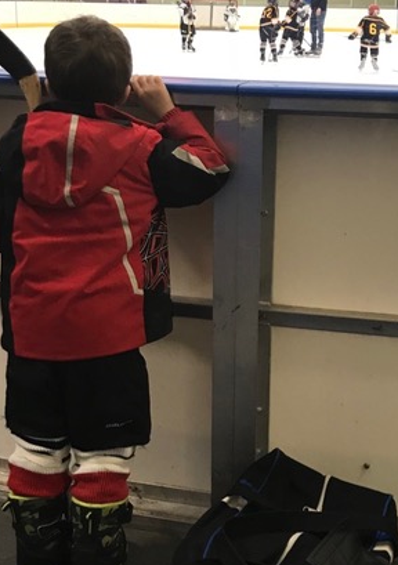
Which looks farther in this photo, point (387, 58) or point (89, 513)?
point (387, 58)

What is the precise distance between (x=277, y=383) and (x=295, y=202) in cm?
39

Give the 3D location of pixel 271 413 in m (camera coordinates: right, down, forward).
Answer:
(0.16, 0.28, 1.79)

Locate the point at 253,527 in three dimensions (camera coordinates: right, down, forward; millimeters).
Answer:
(97, 437, 1475)

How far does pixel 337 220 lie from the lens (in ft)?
5.49

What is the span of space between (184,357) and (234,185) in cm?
42

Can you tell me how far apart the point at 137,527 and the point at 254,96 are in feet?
3.20

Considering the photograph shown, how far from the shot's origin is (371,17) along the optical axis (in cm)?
204

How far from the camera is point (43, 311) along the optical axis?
149cm

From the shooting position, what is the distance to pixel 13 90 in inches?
67.1

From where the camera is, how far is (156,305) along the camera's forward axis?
1578 mm

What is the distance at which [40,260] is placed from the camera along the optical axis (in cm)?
148

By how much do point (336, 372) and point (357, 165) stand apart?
43 cm

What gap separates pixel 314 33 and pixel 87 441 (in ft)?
3.89

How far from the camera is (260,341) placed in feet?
5.71

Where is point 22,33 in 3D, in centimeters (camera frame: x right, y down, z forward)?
(-42, -59, 205)

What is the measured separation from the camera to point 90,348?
1.50 meters

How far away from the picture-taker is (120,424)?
155 centimetres

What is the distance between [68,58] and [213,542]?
0.85m

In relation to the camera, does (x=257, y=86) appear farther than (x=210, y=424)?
No

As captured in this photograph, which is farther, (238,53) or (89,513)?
(238,53)
